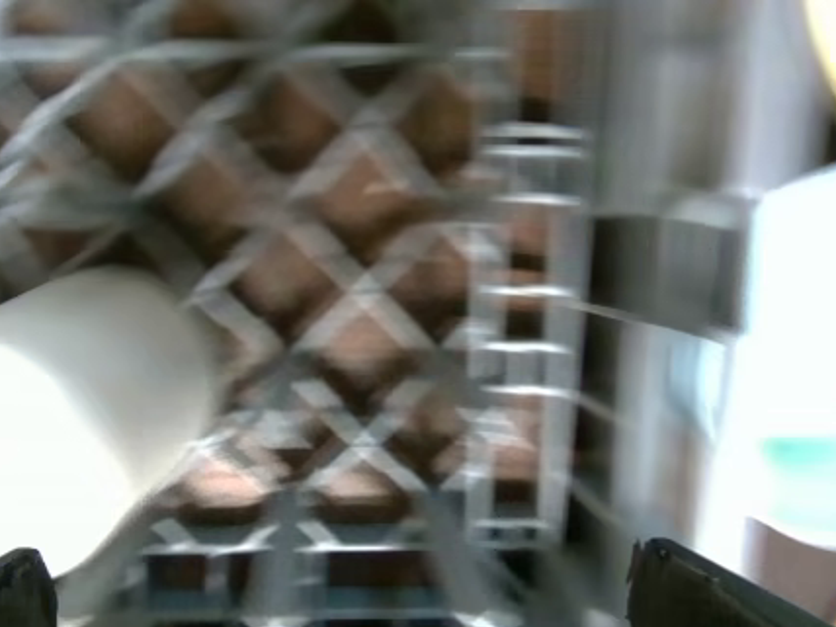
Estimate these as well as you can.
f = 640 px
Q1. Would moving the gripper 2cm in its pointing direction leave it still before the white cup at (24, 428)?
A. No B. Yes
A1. B. Yes

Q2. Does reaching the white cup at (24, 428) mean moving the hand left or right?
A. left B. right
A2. A. left

